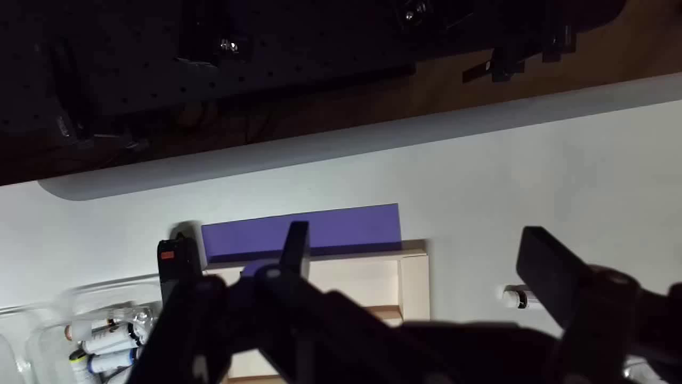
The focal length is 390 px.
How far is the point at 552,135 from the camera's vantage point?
1.667ft

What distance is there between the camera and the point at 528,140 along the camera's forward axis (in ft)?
1.666

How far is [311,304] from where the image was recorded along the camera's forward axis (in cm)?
9.4

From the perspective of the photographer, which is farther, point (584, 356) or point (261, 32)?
point (261, 32)

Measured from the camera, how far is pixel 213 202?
0.506m

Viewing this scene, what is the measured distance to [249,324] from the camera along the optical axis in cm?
11.4

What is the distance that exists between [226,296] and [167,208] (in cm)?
44.2

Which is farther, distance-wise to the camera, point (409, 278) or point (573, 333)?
point (409, 278)

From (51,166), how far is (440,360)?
0.658 m

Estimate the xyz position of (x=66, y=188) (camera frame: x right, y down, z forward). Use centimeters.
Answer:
(-36.4, -0.8, 51.6)

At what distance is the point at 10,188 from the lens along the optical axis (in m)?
0.495

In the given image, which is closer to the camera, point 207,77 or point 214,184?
point 207,77

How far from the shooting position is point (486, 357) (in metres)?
0.086

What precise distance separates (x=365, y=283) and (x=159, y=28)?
15.16 inches

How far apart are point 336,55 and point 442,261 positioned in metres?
0.300

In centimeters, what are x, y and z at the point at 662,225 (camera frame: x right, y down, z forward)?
(43.9, 4.3, 53.8)

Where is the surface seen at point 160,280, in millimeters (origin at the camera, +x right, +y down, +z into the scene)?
(-231, 110, 495)

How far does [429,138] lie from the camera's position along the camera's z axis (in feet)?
1.649

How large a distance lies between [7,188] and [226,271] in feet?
0.961

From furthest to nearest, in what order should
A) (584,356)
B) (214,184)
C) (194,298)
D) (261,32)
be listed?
1. (214,184)
2. (261,32)
3. (194,298)
4. (584,356)

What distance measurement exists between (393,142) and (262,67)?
0.185m

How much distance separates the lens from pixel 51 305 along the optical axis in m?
0.525

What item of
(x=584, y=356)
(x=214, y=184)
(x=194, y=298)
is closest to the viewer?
(x=584, y=356)
